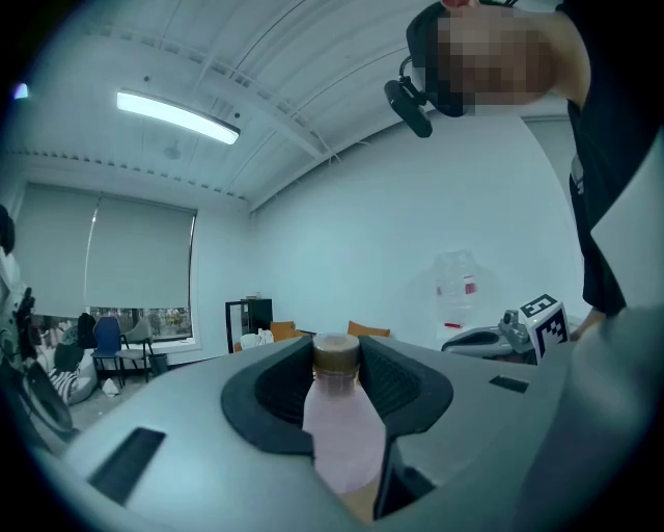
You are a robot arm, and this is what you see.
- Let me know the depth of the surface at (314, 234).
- 1.95 m.
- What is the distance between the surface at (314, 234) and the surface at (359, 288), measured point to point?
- 0.90 m.
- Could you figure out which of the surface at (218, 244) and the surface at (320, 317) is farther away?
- The surface at (218, 244).
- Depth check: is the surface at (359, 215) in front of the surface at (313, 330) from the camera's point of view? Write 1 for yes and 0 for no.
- 1
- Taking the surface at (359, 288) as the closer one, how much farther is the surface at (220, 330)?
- 0.74 m.
